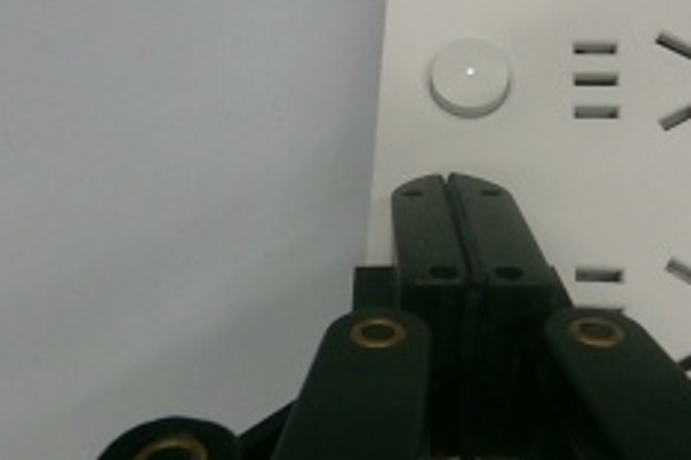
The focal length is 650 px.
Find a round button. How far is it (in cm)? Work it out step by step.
Position in the image: (473, 63)
Edge pixels: (431, 78), (508, 78)
Apparent size = 508 - 431 = 77 px
Actual size ≈ 1.4 cm
Depth = focal length × actual size / apparent size = 650 × 1.4 / 77 = 11.8 cm
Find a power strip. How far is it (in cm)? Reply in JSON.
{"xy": [573, 90], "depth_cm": 11.7}
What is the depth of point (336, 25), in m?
0.163
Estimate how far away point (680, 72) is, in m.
0.116
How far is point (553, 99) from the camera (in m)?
0.117
